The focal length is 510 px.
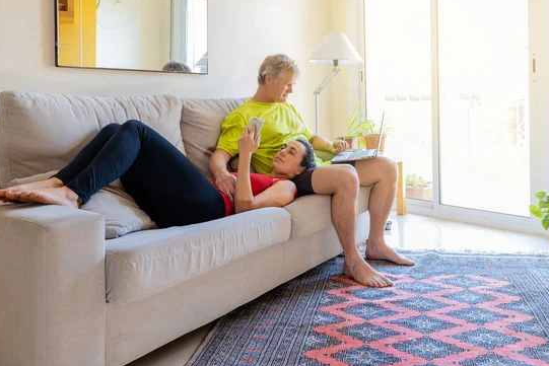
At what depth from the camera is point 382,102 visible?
449 cm

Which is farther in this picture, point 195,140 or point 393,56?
point 393,56

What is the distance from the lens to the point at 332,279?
2504 millimetres

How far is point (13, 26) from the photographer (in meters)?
2.21

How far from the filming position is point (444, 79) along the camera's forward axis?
4030 mm

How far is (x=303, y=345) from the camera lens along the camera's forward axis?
179 centimetres

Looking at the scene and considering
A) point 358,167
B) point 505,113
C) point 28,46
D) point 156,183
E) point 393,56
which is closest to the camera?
point 156,183

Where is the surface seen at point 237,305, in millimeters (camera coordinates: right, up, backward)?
(-141, -476, -1988)

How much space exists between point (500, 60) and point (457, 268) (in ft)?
5.78

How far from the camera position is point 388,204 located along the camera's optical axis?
2.71 metres

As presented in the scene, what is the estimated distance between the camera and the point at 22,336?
1400mm

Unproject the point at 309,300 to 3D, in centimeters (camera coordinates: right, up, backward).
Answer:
(15, -51, -223)

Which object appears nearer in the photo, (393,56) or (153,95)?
(153,95)

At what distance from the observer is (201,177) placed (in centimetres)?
200

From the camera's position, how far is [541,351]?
1696 mm

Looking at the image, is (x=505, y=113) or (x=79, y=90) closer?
(x=79, y=90)

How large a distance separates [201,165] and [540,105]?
224 cm

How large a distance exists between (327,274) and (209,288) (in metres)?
0.91

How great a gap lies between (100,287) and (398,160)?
3.34 m

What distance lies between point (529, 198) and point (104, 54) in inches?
112

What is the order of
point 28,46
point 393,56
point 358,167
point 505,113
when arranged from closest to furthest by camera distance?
1. point 28,46
2. point 358,167
3. point 505,113
4. point 393,56

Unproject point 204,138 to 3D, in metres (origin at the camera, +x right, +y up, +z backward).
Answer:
(-0.36, 0.23, -2.66)

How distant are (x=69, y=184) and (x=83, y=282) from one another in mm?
401
